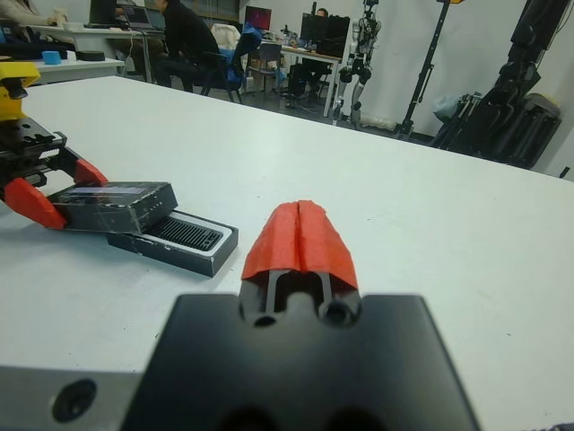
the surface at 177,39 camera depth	2.17 meters
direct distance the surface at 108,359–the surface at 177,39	2.75 meters
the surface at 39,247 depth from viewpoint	0.23 meters
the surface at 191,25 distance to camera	2.12 meters
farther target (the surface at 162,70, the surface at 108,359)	the surface at 162,70
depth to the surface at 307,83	3.63 meters
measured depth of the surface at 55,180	0.32 meters
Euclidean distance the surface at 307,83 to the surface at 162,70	1.96 meters
